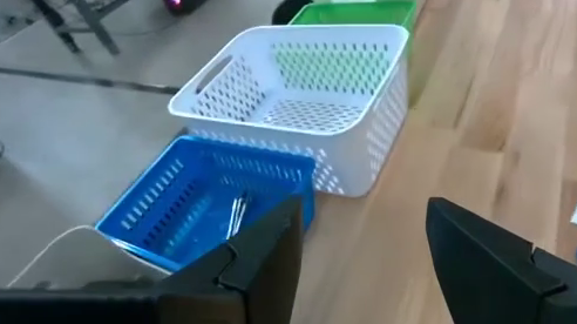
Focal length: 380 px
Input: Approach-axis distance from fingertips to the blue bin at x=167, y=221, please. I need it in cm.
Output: Approx. 20.6 centimetres.
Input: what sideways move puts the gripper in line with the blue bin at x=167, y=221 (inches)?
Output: Left: 6.3 inches.
